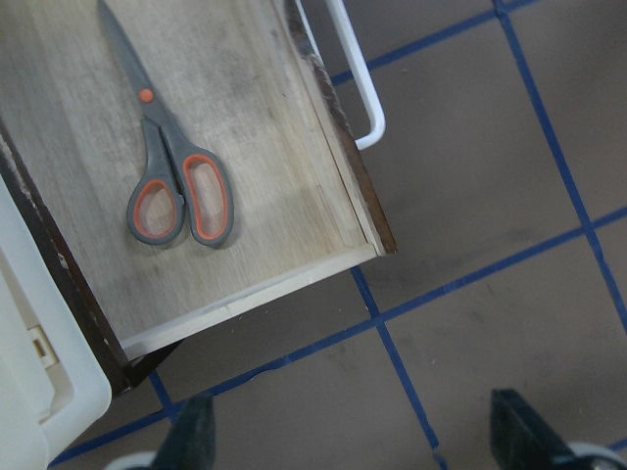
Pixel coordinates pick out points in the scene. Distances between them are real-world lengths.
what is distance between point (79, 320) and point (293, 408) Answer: 28.3 centimetres
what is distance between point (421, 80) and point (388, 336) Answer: 26.5 centimetres
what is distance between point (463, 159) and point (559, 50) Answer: 14.5 centimetres
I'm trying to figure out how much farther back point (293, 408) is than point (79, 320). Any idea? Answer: 22.2 centimetres
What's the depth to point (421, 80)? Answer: 46.0 centimetres
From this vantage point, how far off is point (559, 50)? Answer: 45.8 centimetres
